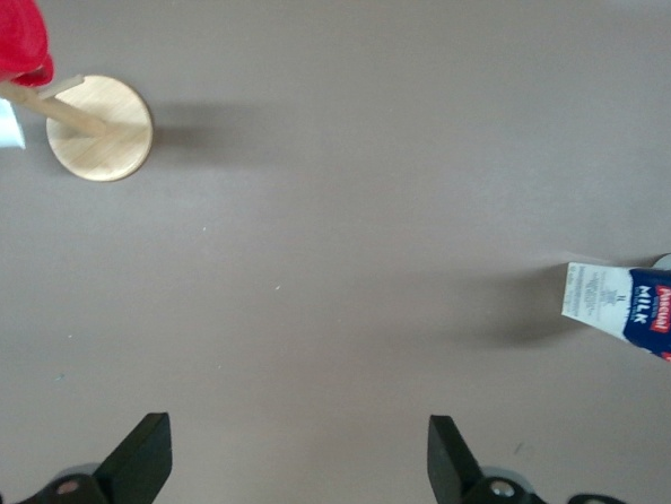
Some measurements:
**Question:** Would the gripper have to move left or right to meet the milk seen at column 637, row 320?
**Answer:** Should be right.

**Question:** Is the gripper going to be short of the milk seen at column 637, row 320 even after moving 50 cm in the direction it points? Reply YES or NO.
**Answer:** NO

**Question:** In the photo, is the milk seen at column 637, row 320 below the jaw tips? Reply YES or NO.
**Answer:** NO.

